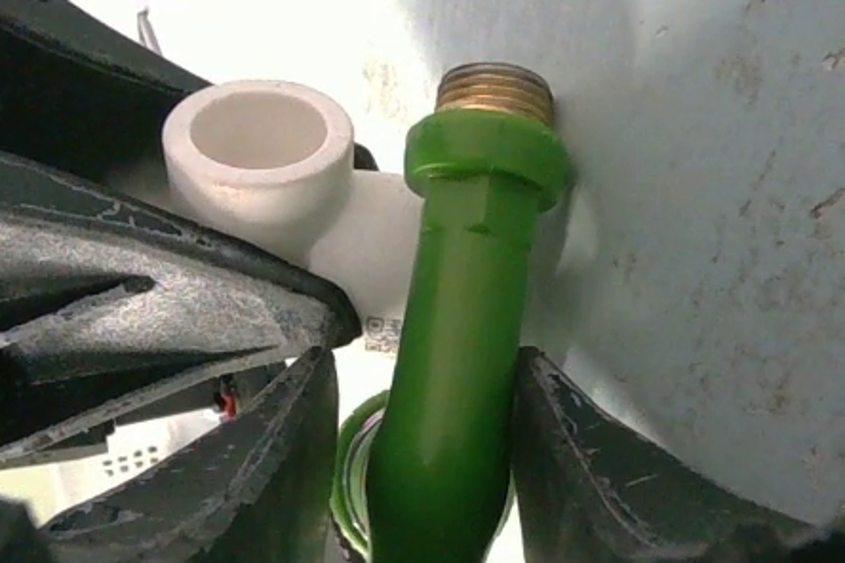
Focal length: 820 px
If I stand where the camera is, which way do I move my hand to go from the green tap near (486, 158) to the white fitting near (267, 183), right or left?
Left.

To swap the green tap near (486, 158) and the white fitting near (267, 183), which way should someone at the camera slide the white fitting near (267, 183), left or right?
Right.

